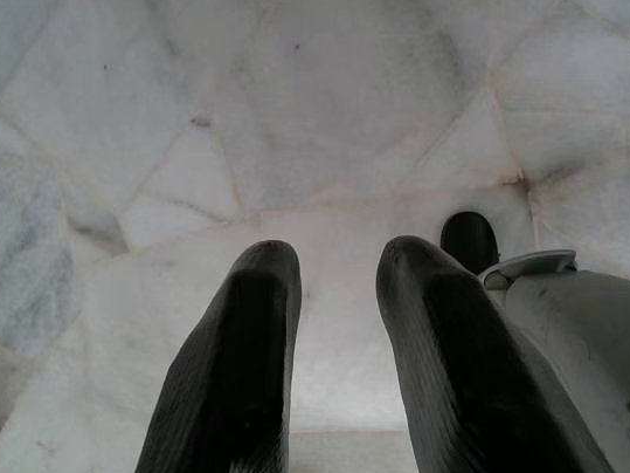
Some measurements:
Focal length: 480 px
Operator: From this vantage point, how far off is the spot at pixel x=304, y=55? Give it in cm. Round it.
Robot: 67 cm
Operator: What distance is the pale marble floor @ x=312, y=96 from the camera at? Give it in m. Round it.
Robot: 0.67 m
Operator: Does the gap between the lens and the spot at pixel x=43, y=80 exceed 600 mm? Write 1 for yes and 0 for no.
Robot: 1
